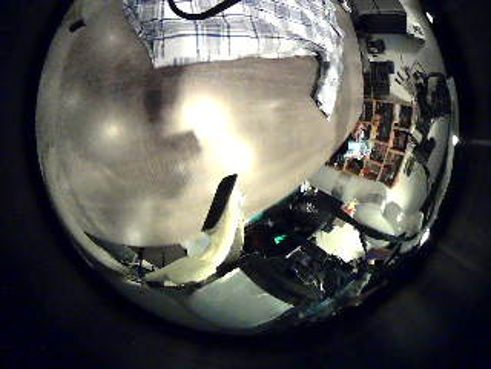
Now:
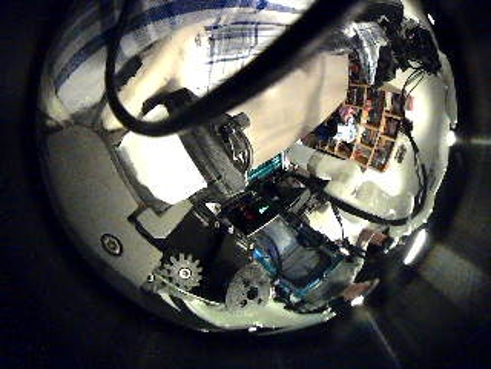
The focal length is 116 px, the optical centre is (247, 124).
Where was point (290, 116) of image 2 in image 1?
[323, 133]
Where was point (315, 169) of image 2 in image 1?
[342, 193]
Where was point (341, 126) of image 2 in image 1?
[352, 143]
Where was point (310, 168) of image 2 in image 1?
[336, 192]
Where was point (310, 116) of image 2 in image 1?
[338, 133]
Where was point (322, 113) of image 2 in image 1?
[347, 129]
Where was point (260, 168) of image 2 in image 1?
hidden
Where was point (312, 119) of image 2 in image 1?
[339, 136]
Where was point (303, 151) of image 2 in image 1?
[327, 173]
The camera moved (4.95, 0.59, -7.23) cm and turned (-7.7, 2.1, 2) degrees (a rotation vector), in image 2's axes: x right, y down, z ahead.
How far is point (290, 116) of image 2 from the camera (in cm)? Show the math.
In image 1: (323, 133)
Lens distortion: too large to triangulate
Depth ≈ 33.4 cm
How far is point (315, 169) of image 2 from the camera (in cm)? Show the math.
In image 1: (342, 193)
Lens distortion: too large to triangulate
Depth ≈ 38.2 cm
